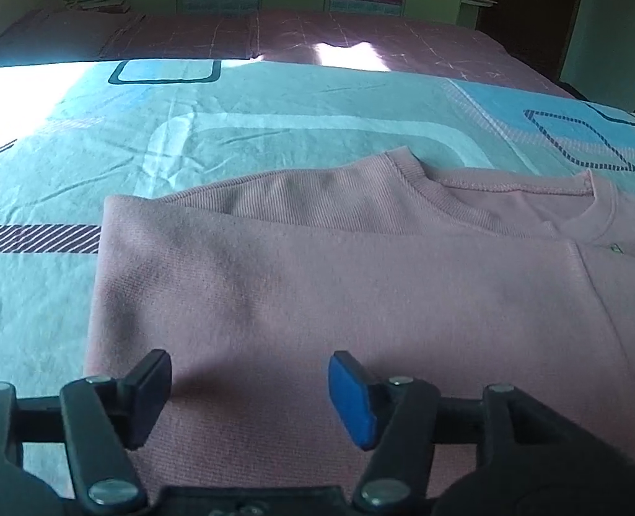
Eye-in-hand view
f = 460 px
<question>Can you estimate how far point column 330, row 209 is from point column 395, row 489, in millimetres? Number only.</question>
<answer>217</answer>
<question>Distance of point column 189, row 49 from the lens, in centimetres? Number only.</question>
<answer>132.6</answer>
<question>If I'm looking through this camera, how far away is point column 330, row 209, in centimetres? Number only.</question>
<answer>27.1</answer>
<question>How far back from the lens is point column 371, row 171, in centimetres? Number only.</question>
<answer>29.6</answer>
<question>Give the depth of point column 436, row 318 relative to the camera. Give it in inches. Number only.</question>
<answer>8.3</answer>
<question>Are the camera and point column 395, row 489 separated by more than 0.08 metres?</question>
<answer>no</answer>
